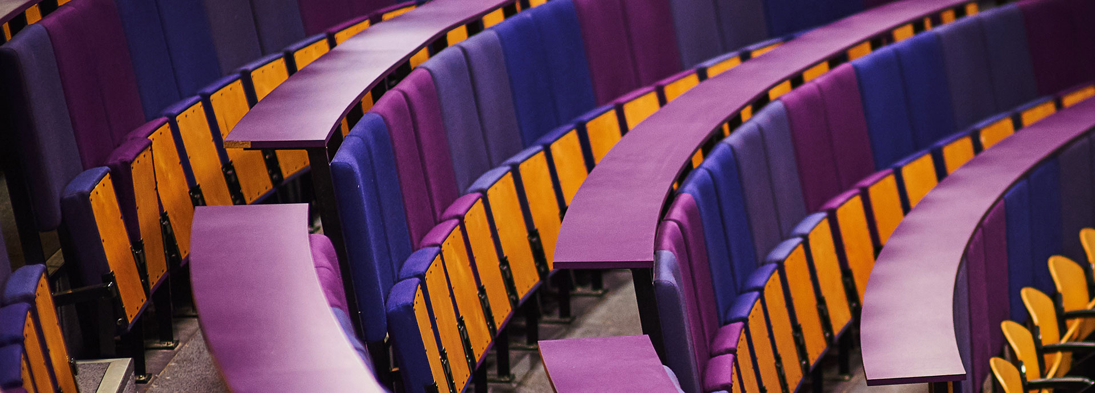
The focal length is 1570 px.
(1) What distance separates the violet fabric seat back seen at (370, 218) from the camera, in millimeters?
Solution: 4815 millimeters
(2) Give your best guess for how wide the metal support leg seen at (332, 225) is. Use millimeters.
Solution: 54 millimeters
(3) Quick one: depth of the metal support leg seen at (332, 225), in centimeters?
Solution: 475.2 centimeters
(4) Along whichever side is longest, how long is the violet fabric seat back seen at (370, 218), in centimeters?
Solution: 69.5 centimeters
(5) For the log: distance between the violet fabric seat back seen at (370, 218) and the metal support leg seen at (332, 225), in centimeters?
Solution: 12.7 centimeters
